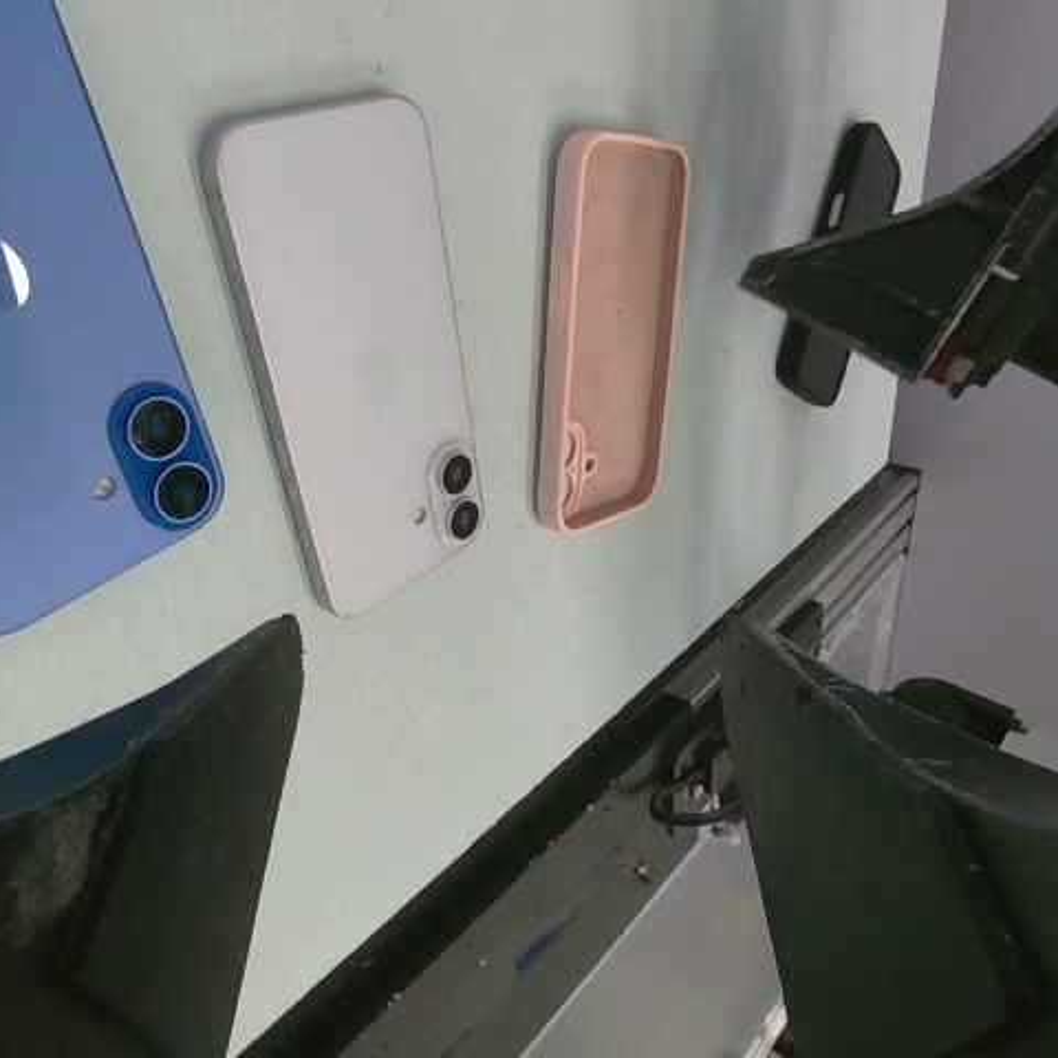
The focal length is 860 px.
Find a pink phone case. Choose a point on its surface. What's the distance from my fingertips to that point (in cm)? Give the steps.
Where the fingertips would meet: pixel (508, 638), depth ≈ 14.9 cm
Pink phone case: pixel (622, 186), depth ≈ 32.4 cm
Ahead = object depth − fingertip depth = 32.4 − 14.9 = 17.5 cm
Right of the fingertips ≈ 4.1 cm
Down from the fingertips ≈ -15.0 cm
Straight-line distance = √(ahead² + right² + down²) = √(17.5² + 4.1² + (-15.0)²) = 23.4 cm
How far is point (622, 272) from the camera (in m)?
0.340
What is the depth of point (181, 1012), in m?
0.097
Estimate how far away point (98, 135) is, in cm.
18.1
